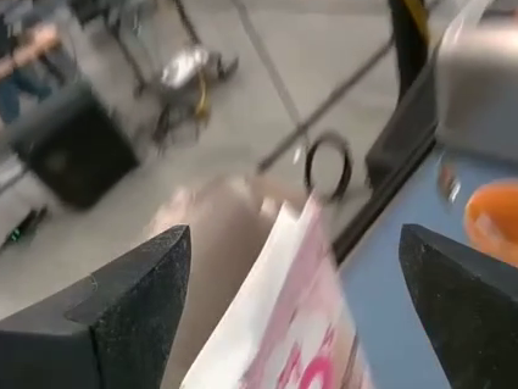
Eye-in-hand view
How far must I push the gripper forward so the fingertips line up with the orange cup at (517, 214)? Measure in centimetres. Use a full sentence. Along where the gripper points, the separation between its tips and the orange cup at (517, 214) is 25.4 cm.
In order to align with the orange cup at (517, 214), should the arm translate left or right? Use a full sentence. With respect to the fingers, the orange cup at (517, 214) is located on the right.
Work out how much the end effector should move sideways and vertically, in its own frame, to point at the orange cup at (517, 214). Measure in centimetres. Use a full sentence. To center the orange cup at (517, 214) on the tool axis, the gripper moves 23.3 cm to the right and 11.4 cm down.
